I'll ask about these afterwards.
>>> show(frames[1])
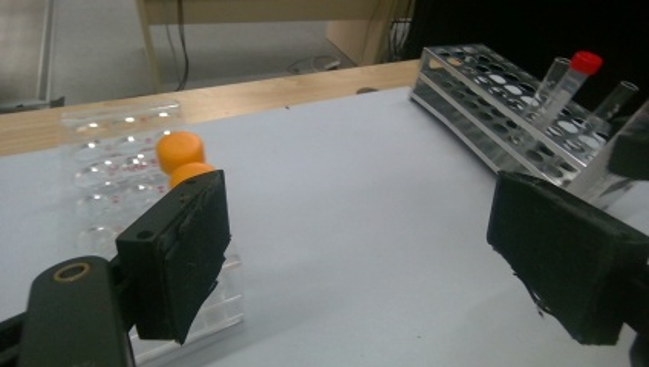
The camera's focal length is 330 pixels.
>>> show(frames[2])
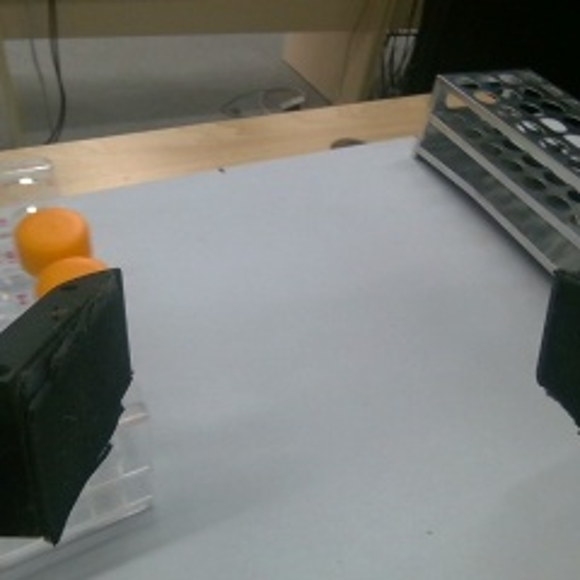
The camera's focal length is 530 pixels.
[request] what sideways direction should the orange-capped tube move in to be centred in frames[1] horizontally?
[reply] right
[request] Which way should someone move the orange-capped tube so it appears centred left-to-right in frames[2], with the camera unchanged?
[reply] right
